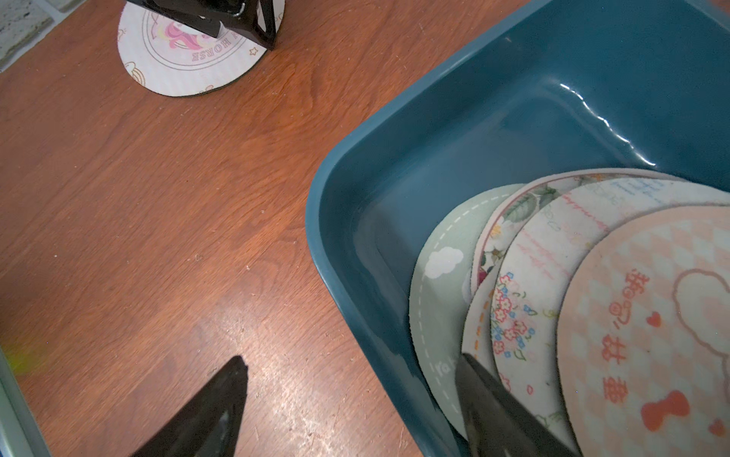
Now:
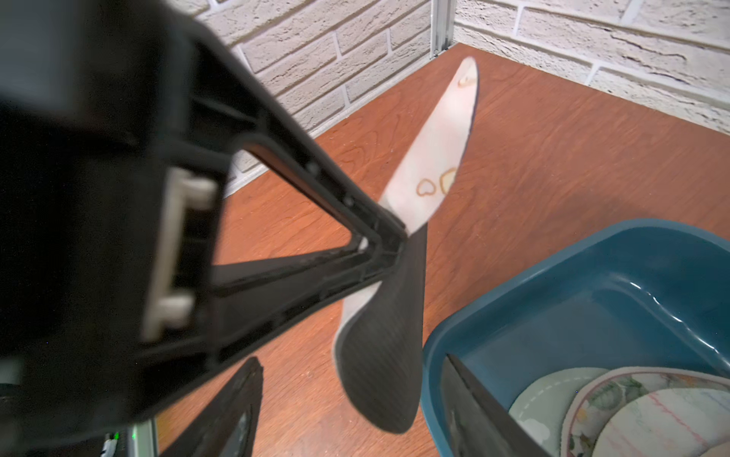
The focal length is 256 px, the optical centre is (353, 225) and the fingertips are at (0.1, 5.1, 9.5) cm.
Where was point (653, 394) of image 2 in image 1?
[566, 194]
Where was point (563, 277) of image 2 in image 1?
[484, 90]
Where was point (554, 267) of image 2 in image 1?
[470, 62]
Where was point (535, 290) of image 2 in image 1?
[451, 110]
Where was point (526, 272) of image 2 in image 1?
[437, 69]
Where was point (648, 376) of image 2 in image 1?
[563, 181]
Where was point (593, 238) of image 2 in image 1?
[517, 15]
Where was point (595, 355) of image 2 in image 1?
[514, 172]
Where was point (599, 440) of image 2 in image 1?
[510, 249]
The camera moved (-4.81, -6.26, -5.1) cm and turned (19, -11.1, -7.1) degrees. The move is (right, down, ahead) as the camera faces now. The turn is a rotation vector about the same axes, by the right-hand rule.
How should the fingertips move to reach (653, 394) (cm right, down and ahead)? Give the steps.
Match in image 1: (566, 194)
Lens distortion: small, but non-square pixels can throw off triangulation
Depth ~ 18.9 cm
Right of the camera ~ 22.2 cm
Down from the camera ~ 11.6 cm
From the fingertips = (right, down, depth) - fingertips = (22.2, 11.6, 18.9) - (0.1, 5.1, 9.5) = (22.1, 6.5, 9.4) cm
Would the fingertips close on that exact spot? no
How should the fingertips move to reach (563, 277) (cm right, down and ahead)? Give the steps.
Match in image 1: (484, 90)
Lens distortion: small, but non-square pixels can throw off triangulation
Depth ~ 23.6 cm
Right of the camera ~ 19.4 cm
Down from the camera ~ 4.5 cm
From the fingertips = (right, down, depth) - fingertips = (19.4, 4.5, 23.6) - (0.1, 5.1, 9.5) = (19.3, -0.6, 14.1) cm
Would the fingertips close on that exact spot? no
